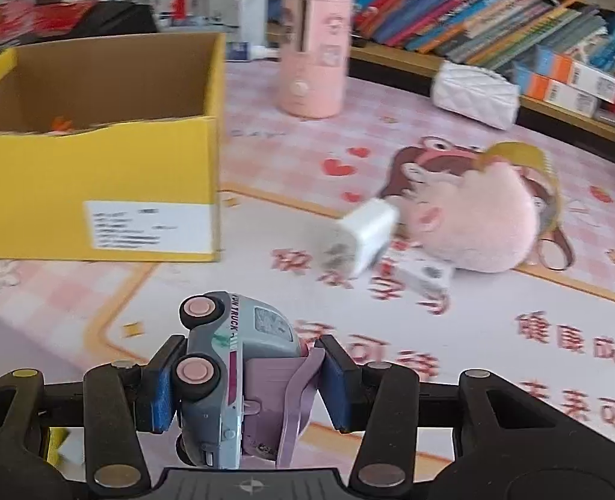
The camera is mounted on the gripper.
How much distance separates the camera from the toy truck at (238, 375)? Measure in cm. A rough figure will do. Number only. 11
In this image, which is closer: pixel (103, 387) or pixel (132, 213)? pixel (103, 387)
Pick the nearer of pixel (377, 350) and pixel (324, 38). pixel (377, 350)
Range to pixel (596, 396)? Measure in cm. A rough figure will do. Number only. 27
